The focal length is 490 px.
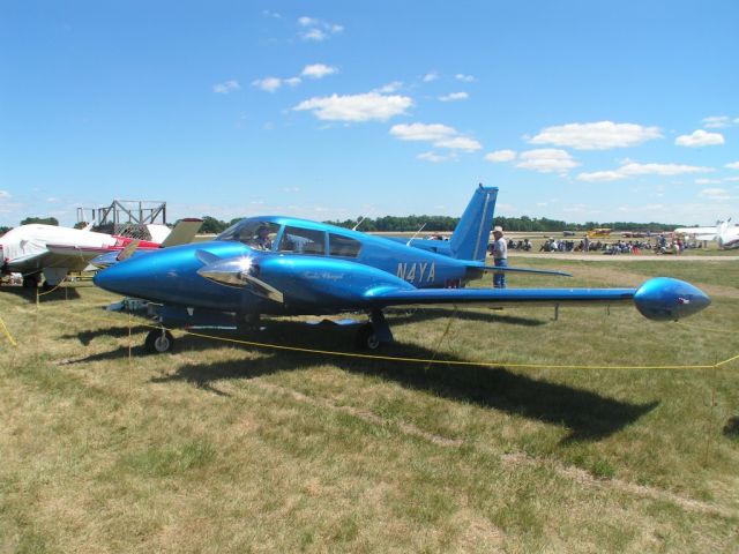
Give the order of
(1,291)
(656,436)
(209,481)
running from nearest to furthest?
(209,481)
(656,436)
(1,291)

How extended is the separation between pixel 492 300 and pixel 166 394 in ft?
14.9

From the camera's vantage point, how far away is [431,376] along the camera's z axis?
7.26m

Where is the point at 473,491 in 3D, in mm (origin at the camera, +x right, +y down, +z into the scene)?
(876, 1795, 4086)

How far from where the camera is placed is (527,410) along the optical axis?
5945mm

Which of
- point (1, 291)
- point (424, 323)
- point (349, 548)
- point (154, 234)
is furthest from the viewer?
point (154, 234)

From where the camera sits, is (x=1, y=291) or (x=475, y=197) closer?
(x=475, y=197)

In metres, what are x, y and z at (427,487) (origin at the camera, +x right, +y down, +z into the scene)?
(0.49, 1.78, 4.12)

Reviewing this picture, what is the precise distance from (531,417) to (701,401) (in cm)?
248

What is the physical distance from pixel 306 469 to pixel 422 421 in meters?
1.65

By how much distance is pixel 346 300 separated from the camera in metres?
8.05

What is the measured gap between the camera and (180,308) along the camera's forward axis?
26.1 ft

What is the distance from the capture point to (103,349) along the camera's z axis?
28.0ft

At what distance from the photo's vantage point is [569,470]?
4.57 meters

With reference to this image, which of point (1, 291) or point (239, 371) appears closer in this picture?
point (239, 371)

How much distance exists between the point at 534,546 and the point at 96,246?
16844mm

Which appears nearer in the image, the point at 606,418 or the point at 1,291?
the point at 606,418

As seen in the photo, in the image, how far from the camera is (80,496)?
387cm

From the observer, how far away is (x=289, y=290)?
750 cm

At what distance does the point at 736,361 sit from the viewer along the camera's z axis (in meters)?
8.30

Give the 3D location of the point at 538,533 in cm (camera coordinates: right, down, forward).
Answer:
(123, 187, 355)

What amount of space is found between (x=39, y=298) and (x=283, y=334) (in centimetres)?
965

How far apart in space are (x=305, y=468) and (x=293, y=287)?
352 cm
